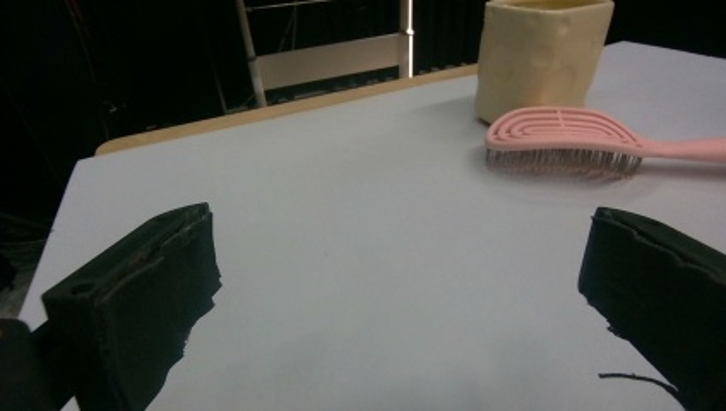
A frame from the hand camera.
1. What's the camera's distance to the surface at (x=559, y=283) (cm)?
20.7 centimeters
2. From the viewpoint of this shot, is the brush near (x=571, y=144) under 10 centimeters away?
no
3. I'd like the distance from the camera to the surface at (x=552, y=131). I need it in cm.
29.4 centimeters
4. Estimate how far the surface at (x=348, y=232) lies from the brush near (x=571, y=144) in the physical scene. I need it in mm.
177 millimeters
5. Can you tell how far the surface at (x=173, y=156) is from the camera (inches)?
14.1 inches
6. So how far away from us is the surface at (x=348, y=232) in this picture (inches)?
10.0 inches
